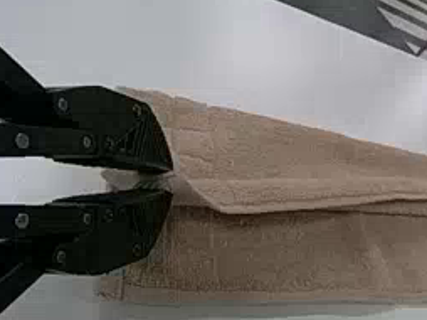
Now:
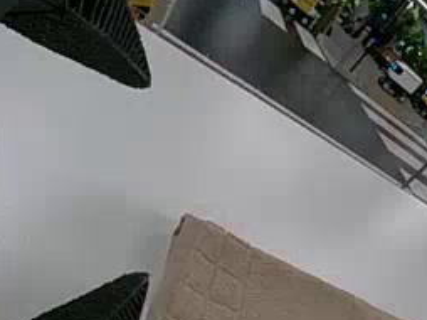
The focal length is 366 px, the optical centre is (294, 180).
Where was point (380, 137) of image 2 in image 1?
[381, 13]
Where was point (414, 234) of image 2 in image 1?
[420, 91]
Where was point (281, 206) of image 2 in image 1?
[257, 80]
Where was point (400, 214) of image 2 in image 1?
[403, 73]
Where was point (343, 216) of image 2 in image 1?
[334, 82]
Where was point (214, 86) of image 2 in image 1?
out of view
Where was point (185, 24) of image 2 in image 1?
out of view
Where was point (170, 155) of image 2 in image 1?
[109, 43]
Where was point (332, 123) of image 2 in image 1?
[325, 8]
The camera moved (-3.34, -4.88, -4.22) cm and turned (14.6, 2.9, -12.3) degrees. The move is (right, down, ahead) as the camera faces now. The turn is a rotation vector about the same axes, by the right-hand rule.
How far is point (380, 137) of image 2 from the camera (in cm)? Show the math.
Same point in image 1: (381, 13)
Lens distortion: small
Corrected for the turn = (381, 13) rotated by (-14.6, -2.9, 12.3) degrees = (378, 135)
Disparity in x = 378 − 380 = -2 px, too small to triangulate
Depth by eye ≈ 513.4 cm
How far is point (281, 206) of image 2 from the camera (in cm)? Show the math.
Same point in image 1: (257, 80)
Lens distortion: small
Corrected for the turn = (257, 80) rotated by (-14.6, -2.9, 12.3) degrees = (252, 167)
Disparity in y = 167 − 206 = -39 px
Pixels from centre = 167 − 180 = -13 px
Depth = (focal length × move down − pixels from centre × move ahead) / disparity = (366 × (-4.88) − (-13) × (-4.22)) / (-39) = (-1786.08 − 54.86) / (-39) = -1840.94 / (-39) = 47.2 cm
